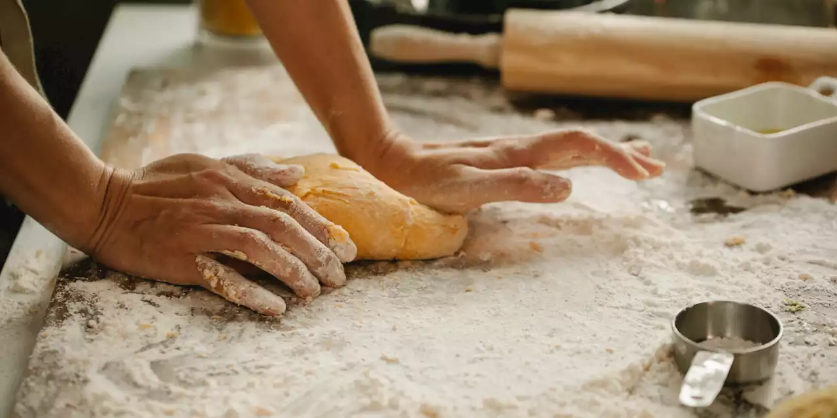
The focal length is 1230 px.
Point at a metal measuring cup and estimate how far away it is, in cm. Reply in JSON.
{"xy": [723, 360], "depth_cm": 62.5}
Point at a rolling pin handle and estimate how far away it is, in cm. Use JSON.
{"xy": [433, 46], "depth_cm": 105.0}
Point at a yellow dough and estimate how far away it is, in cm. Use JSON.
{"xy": [375, 211], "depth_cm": 74.6}
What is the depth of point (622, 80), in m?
0.993
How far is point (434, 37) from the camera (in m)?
1.049
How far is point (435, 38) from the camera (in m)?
1.049
